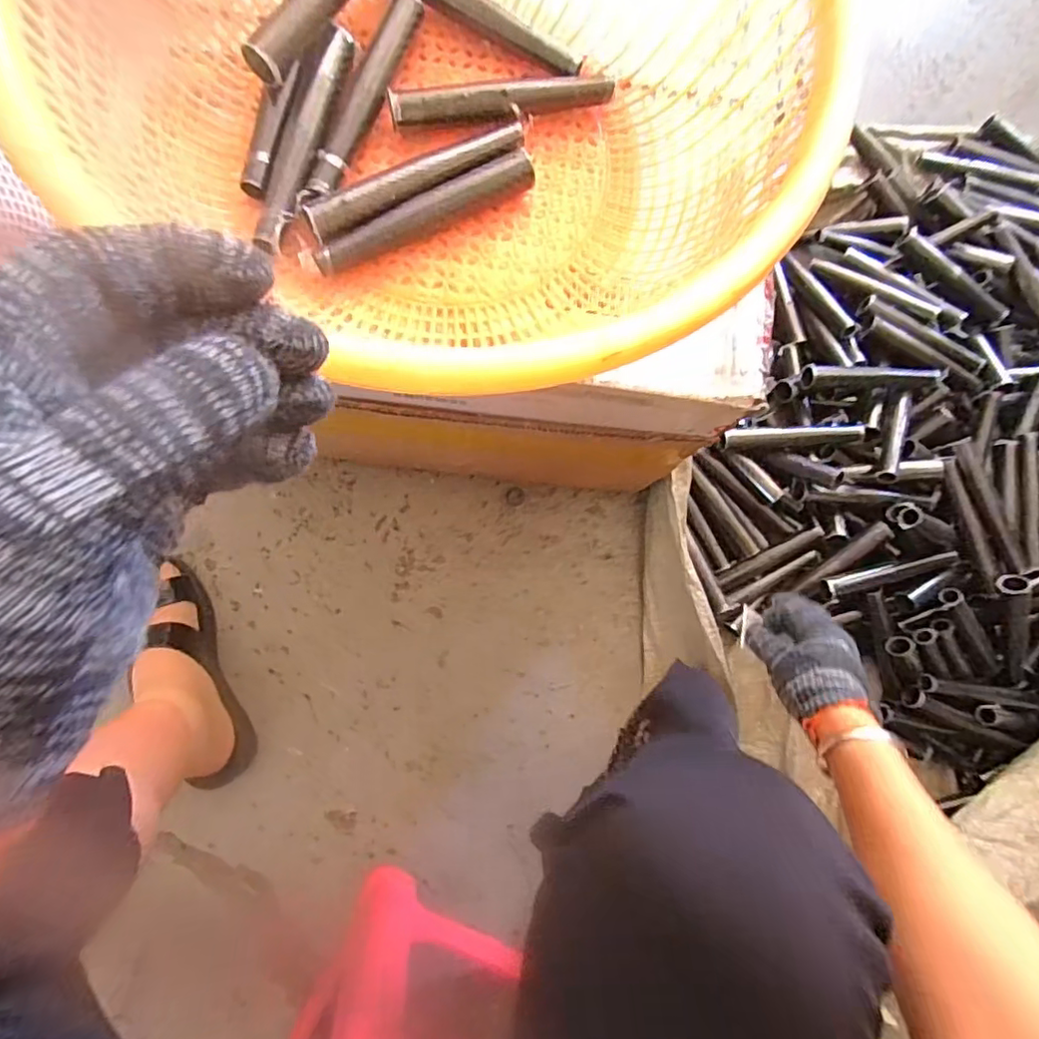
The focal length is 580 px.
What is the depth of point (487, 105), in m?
0.367
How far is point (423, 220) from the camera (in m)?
0.355
